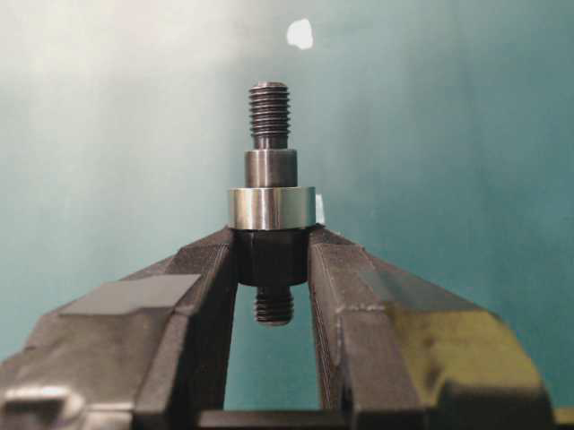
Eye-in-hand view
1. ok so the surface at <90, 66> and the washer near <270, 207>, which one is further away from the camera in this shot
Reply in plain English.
That's the surface at <90, 66>.
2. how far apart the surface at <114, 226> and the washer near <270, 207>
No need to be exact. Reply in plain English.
Approximately 13 cm.
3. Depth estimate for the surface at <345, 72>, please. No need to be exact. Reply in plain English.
Approximately 27 cm.
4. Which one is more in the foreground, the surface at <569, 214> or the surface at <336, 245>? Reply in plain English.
the surface at <336, 245>
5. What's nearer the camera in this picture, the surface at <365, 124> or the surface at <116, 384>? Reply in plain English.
The surface at <116, 384>, I think.
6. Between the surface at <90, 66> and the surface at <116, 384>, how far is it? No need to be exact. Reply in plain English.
Roughly 25 cm in a straight line.
